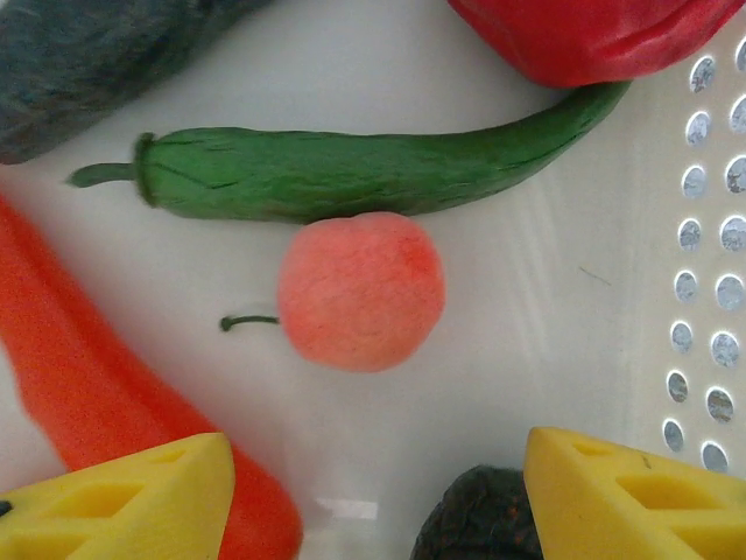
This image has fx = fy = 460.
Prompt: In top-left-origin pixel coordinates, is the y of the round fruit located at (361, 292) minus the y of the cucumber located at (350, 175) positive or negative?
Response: positive

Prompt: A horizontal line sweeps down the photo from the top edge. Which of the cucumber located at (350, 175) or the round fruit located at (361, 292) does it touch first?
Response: the cucumber

